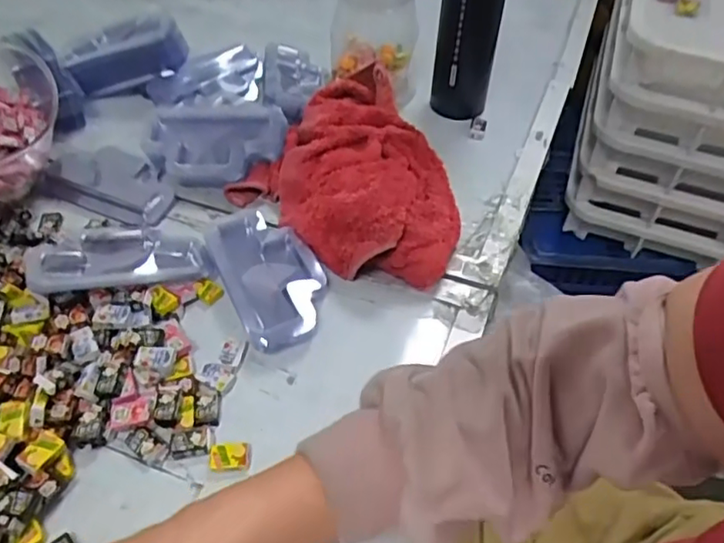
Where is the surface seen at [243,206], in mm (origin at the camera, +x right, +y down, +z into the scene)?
(-111, -61, 576)

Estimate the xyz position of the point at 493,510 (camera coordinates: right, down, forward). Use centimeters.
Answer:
(6.4, 11.7, 29.9)

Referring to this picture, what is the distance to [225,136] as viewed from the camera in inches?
23.58

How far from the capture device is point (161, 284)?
1.648ft

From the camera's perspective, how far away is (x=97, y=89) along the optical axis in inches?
27.31

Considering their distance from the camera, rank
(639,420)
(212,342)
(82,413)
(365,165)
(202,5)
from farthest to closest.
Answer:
(202,5)
(365,165)
(212,342)
(82,413)
(639,420)

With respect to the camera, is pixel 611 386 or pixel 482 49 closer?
pixel 611 386

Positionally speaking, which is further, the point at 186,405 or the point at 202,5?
the point at 202,5

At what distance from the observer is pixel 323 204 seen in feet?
1.712

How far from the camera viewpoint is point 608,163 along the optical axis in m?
0.779

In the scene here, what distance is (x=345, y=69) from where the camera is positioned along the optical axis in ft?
2.315

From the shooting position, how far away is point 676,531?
413 millimetres

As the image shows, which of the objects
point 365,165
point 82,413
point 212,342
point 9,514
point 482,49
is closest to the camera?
point 9,514

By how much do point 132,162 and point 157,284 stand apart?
0.575 feet

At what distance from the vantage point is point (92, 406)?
0.426 metres

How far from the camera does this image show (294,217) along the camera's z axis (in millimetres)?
533

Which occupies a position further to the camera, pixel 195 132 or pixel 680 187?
pixel 680 187

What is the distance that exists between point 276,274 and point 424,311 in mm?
128

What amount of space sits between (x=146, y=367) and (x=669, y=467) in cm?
33.9

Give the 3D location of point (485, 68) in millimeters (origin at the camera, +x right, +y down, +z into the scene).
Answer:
(157, -257, 775)

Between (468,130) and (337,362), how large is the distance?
12.96 inches

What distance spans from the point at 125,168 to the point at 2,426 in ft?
0.982

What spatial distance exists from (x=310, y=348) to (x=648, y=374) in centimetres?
26.8
